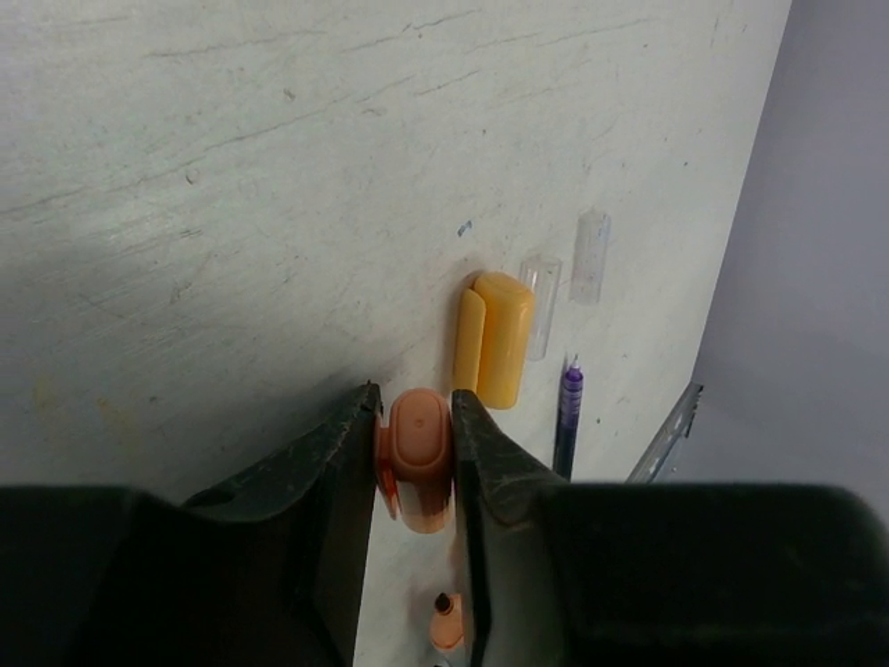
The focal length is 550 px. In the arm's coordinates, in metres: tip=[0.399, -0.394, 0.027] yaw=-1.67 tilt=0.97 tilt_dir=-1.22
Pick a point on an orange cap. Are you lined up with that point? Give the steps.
Orange cap: at (414, 450)
Going straight down, the gripper lands at: (381, 384)
Offset right in the image ~ -0.018 m, ignoring height (the point only appears right of the landing spot because of the viewpoint)
Offset up in the image ~ 0.002 m
Image right, in the arm's axes = (cos(yaw), sin(yaw)) = (cos(-1.67), sin(-1.67)) = (-0.099, -0.995)
Image up, in the arm's axes = (-sin(yaw), cos(yaw)) = (0.995, -0.099)
Move = offset right * image right + offset up * image up = -0.018 * (-0.099, -0.995) + 0.002 * (0.995, -0.099) = (0.004, 0.018) m
New position = tip + move = (0.399, -0.394) + (0.004, 0.018) = (0.403, -0.376) m
Distance to move = sqrt(0.004**2 + 0.018**2) = 0.018 m
Lined up (within 0.02 m)? 0.018 < 0.02, so yes
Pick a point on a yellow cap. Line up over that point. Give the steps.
Yellow cap: at (497, 305)
Going straight down, the gripper lands at: (381, 384)
Offset right in the image ~ 0.036 m
Offset up in the image ~ 0.016 m
Image right, in the arm's axes = (cos(yaw), sin(yaw)) = (cos(-1.67), sin(-1.67)) = (-0.099, -0.995)
Image up, in the arm's axes = (-sin(yaw), cos(yaw)) = (0.995, -0.099)
Move = offset right * image right + offset up * image up = 0.036 * (-0.099, -0.995) + 0.016 * (0.995, -0.099) = (0.012, -0.037) m
New position = tip + move = (0.399, -0.394) + (0.012, -0.037) = (0.411, -0.431) m
Distance to move = sqrt(0.012**2 + (-0.037)**2) = 0.039 m
Lined up already (within 0.02 m)? 0.039 >= 0.02, so no
